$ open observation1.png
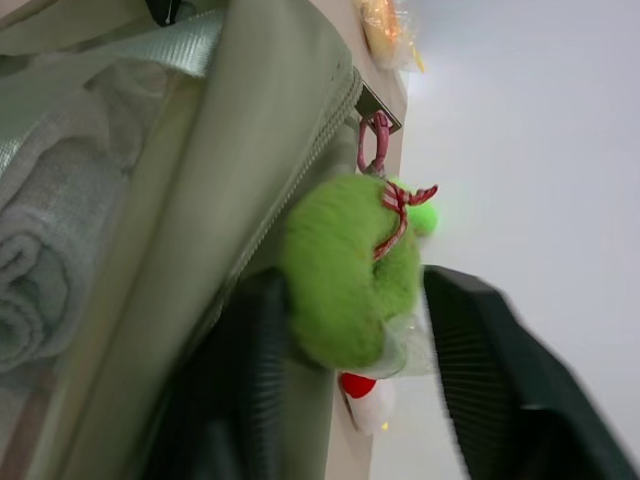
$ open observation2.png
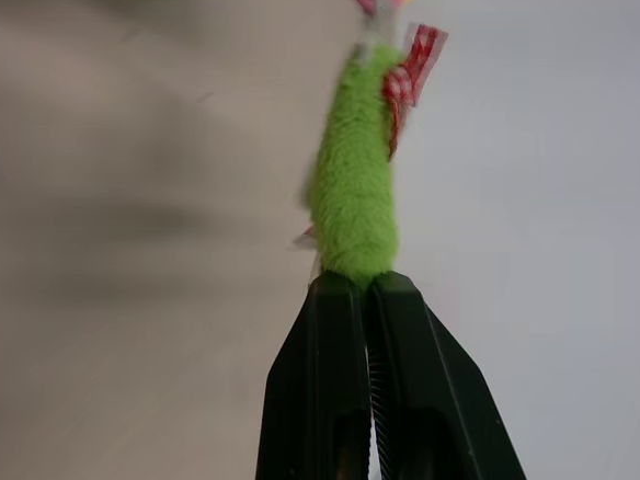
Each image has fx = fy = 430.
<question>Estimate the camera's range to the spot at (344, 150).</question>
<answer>103 millimetres</answer>
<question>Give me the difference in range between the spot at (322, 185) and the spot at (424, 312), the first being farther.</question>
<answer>28 millimetres</answer>
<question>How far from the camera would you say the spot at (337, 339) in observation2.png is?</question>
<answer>69 millimetres</answer>
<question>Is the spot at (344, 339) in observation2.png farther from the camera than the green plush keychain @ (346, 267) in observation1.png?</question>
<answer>No</answer>
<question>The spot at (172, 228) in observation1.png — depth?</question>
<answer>76 millimetres</answer>
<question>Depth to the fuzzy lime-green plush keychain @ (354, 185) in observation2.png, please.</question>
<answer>98 millimetres</answer>
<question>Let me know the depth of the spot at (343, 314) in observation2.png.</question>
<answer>74 millimetres</answer>
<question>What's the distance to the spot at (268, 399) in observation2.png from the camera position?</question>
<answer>65 millimetres</answer>
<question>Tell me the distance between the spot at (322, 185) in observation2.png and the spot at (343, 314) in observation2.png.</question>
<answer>39 millimetres</answer>
